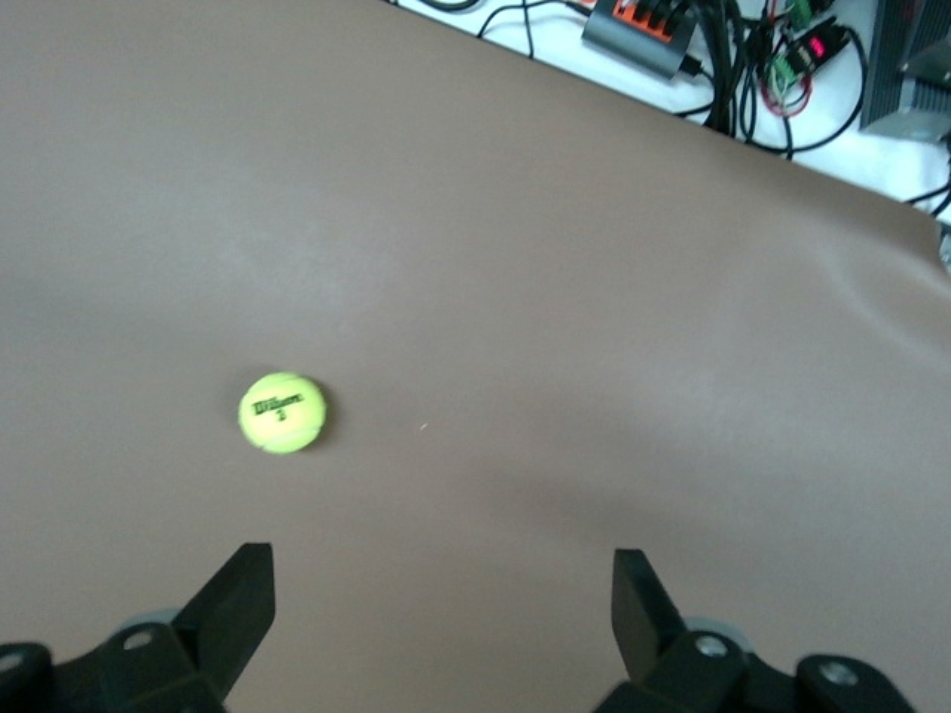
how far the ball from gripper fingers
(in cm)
34.5
